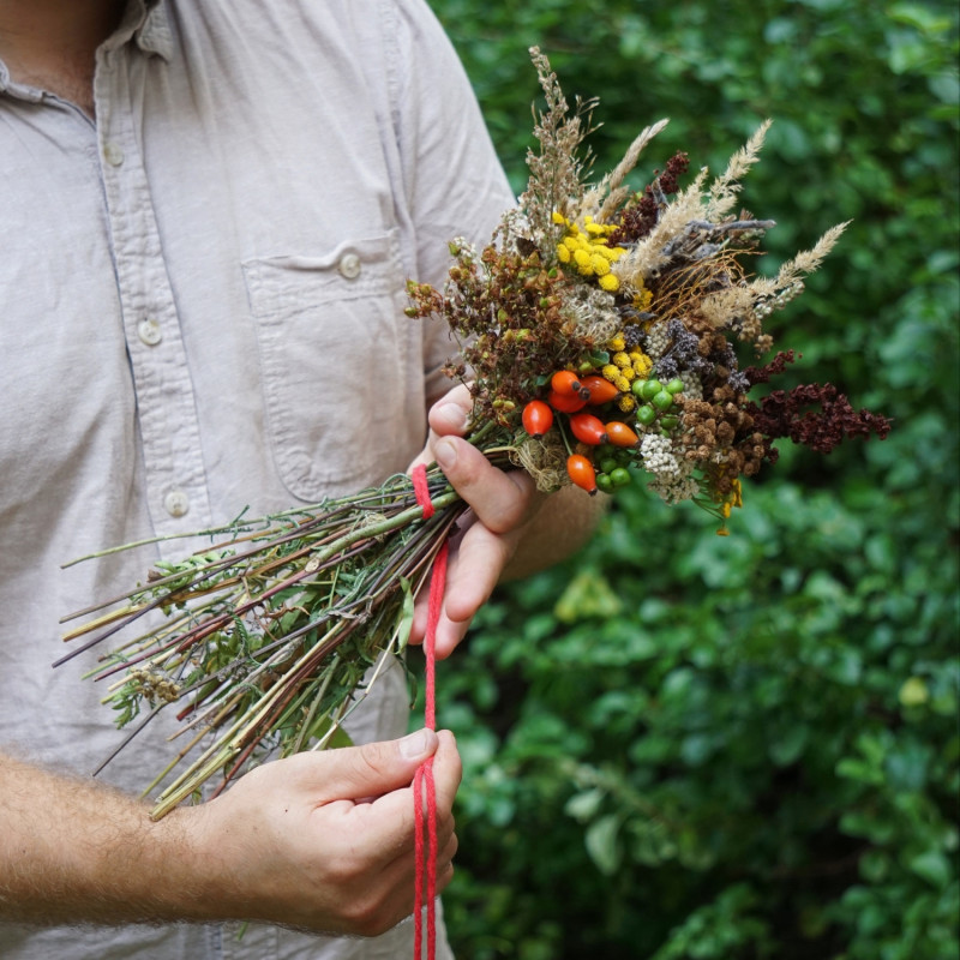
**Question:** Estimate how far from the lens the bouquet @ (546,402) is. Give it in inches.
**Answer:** It's roughly 32.8 in from the lens.

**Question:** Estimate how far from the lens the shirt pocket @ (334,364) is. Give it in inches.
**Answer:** It's roughly 37.2 in from the lens.

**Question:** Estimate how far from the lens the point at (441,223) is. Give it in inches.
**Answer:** It's roughly 38.8 in from the lens.

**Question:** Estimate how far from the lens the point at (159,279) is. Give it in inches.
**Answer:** It's roughly 35.8 in from the lens.

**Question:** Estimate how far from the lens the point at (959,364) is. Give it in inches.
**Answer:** It's roughly 48.3 in from the lens.

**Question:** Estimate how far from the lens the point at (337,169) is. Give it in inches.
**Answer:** It's roughly 37.6 in from the lens.

